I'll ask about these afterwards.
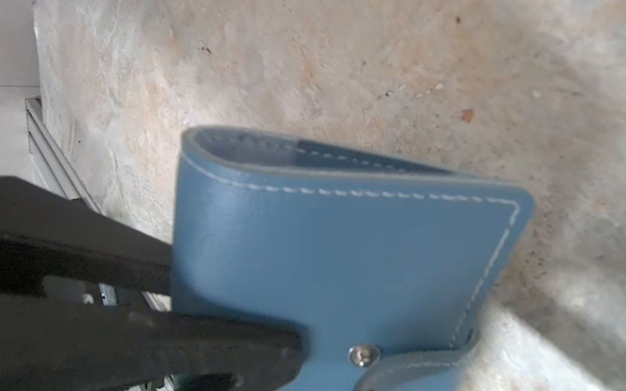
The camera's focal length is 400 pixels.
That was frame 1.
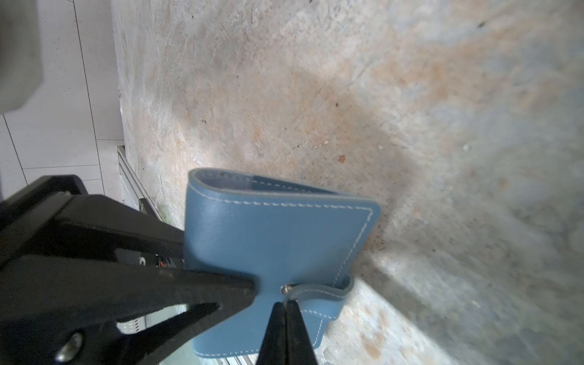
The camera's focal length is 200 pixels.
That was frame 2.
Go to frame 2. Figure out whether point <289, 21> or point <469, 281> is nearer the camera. Point <469, 281>, it seems.
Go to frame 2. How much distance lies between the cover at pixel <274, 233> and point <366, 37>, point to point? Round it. Close to 9cm.
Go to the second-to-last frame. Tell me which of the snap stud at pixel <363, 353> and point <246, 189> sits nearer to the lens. Looks like point <246, 189>.
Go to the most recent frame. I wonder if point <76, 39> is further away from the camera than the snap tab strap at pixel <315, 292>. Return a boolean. true
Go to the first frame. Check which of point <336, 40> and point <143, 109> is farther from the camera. Point <143, 109> is the farther one.
